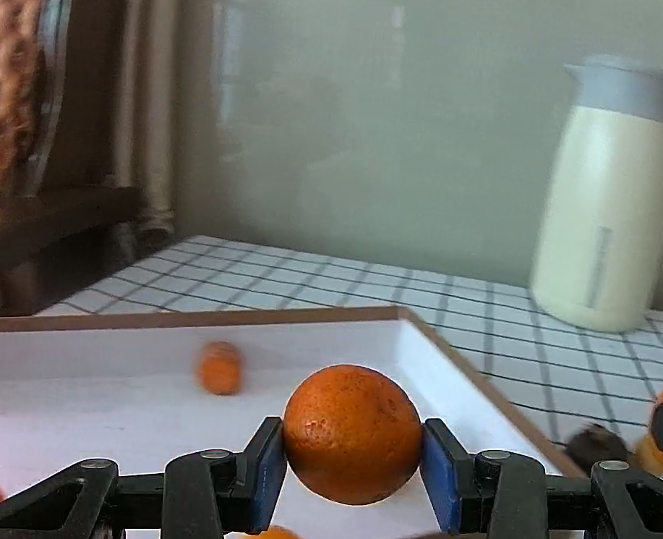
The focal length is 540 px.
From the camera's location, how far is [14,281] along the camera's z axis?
540 millimetres

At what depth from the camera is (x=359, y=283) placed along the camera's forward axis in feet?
1.882

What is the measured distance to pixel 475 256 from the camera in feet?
2.111

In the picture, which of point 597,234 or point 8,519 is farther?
point 597,234

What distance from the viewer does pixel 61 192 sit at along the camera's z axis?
0.568m

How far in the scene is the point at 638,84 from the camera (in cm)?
43.0

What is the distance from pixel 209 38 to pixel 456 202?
15.48 inches

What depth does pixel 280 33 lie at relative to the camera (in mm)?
644

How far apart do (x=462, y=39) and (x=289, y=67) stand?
0.715ft

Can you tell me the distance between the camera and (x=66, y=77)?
55.4cm

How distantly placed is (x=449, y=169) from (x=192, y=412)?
0.440 metres

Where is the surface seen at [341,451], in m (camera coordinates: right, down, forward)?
(0.002, 0.044, 0.124)

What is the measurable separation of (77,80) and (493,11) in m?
0.503

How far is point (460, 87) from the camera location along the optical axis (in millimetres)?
601

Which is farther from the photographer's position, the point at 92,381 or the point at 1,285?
the point at 1,285

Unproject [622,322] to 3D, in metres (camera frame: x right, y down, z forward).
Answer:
(0.291, 0.050, 0.483)

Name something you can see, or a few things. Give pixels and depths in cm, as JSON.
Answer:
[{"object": "white-lined brown cardboard box", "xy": [470, 372], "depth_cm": 30.6}, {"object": "orange", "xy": [351, 433], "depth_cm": 12.6}]
